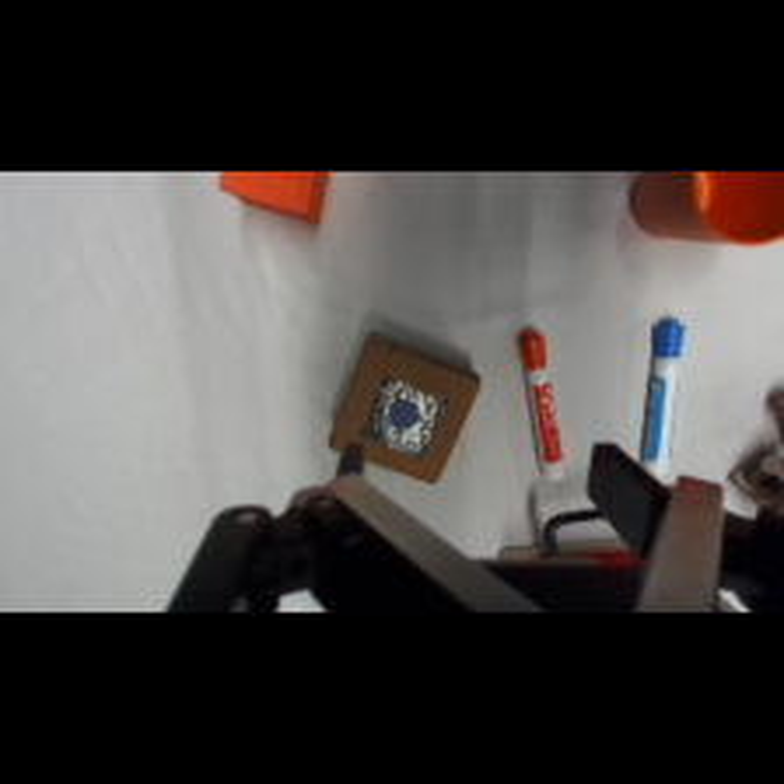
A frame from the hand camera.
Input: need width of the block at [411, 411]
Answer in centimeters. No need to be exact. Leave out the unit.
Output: 9
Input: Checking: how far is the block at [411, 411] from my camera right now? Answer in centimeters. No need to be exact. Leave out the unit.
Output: 31
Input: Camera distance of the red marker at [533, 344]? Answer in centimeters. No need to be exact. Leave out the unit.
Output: 32
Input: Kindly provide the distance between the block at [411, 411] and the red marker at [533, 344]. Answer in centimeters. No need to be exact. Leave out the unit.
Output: 11
